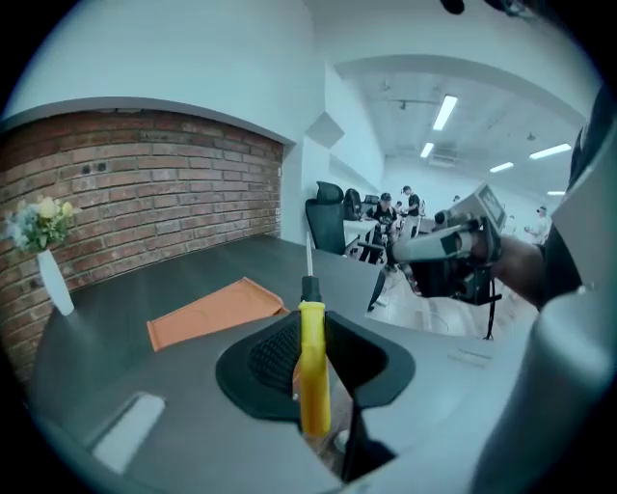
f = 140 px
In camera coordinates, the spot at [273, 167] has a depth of 967 millimeters.
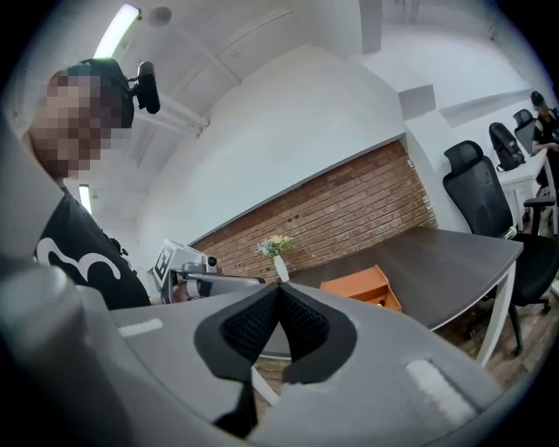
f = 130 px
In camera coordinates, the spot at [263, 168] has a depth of 1087 millimeters.
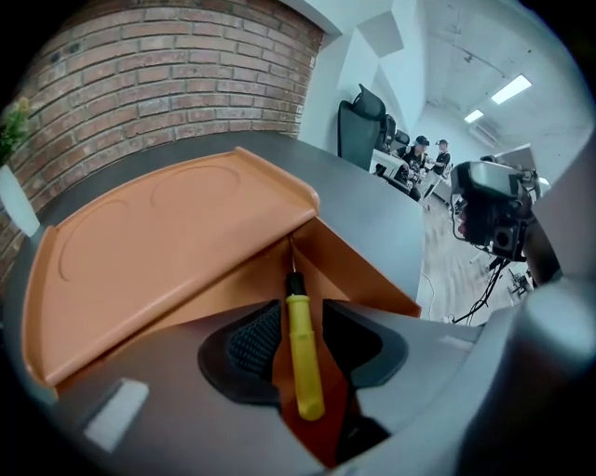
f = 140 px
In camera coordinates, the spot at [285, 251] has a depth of 152 millimeters.
